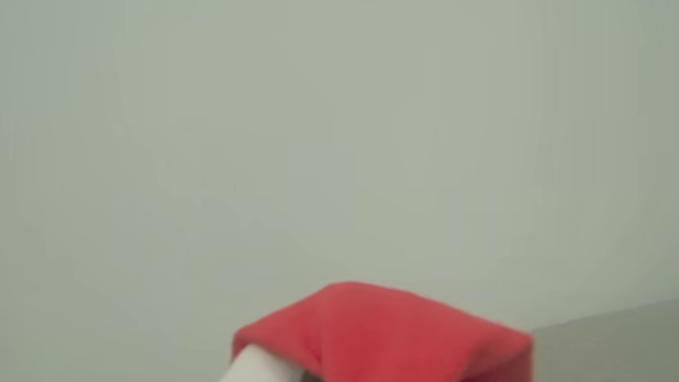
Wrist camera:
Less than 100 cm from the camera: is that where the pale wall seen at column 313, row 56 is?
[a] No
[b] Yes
b

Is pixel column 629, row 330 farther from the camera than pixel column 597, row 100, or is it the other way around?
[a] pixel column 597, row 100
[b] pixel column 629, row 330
a

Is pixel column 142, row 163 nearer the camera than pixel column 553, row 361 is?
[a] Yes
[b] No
b

